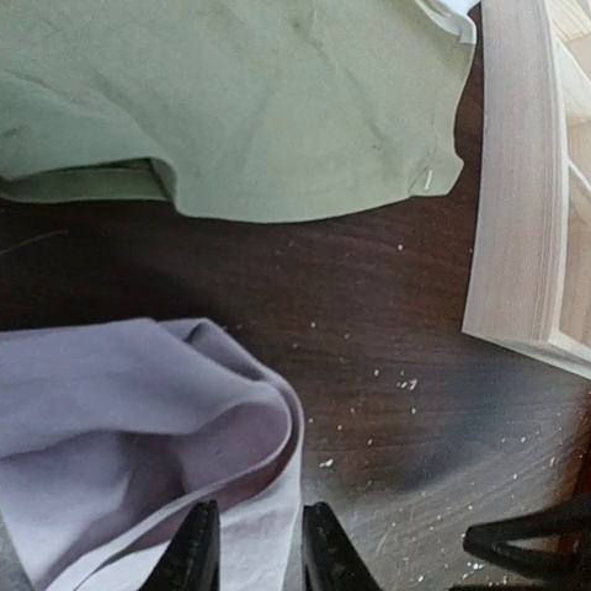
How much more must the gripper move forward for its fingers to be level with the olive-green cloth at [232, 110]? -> About 81mm.
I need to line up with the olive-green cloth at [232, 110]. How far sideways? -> From here, 11mm to the left.
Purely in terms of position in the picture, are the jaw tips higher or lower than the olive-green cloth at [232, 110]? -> The jaw tips are lower in the picture.
